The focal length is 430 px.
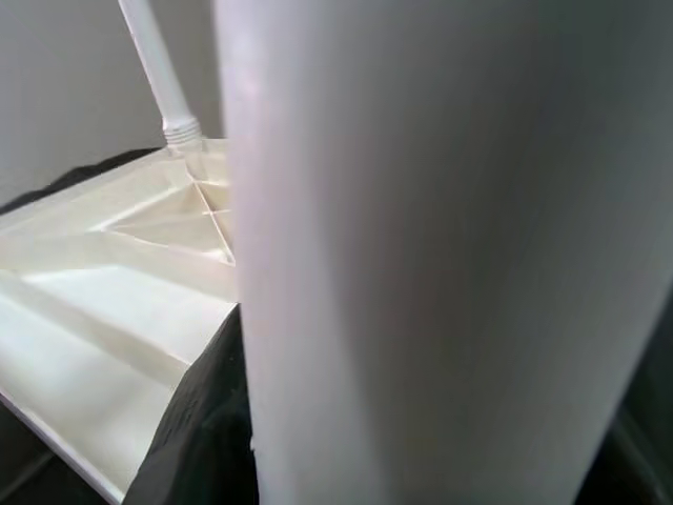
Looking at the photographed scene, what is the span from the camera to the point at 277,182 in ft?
0.207

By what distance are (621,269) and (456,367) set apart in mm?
23

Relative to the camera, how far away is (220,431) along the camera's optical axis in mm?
60

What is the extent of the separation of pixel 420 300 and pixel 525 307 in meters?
0.013

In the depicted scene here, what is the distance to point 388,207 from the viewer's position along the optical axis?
5.0cm

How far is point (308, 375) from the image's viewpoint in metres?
0.062

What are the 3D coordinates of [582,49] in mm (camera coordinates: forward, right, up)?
(41, 23, 19)

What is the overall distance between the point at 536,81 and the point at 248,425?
0.060m

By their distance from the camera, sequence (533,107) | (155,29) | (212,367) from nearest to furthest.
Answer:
1. (533,107)
2. (212,367)
3. (155,29)

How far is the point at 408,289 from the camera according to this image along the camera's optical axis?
5.3 cm

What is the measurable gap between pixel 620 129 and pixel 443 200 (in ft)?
0.061

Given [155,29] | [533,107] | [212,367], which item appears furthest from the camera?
[155,29]

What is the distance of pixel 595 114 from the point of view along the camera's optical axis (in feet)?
0.139

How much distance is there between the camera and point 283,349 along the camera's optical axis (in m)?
0.064

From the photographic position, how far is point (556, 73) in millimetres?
42

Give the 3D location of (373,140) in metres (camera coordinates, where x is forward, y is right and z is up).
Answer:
(0.048, 0.004, 0.012)

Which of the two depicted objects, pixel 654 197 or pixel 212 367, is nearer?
pixel 654 197

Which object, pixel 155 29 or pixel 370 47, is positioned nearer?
pixel 370 47

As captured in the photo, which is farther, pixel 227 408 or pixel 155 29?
pixel 155 29

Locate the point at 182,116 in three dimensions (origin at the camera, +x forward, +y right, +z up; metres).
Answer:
(0.551, -0.210, 0.173)

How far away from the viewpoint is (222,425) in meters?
0.060

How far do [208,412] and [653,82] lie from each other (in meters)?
0.066
